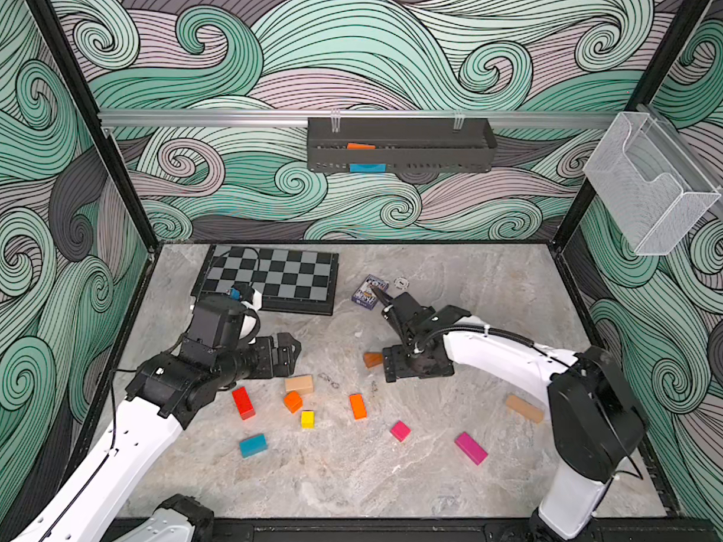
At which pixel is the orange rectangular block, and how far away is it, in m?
(357, 402), 0.924 m
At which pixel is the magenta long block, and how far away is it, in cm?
(474, 450), 85.8 cm
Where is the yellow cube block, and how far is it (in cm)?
(308, 419), 87.9 cm
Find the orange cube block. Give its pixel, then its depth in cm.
(293, 401), 91.0 cm
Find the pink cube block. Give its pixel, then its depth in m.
(400, 431), 0.886 m
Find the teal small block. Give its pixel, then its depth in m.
(249, 446), 0.868 m
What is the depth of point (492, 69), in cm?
90.8
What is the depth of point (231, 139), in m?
1.03
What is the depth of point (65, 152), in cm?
89.3
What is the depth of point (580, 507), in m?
0.57
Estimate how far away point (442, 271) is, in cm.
117.0
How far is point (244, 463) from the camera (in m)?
0.84
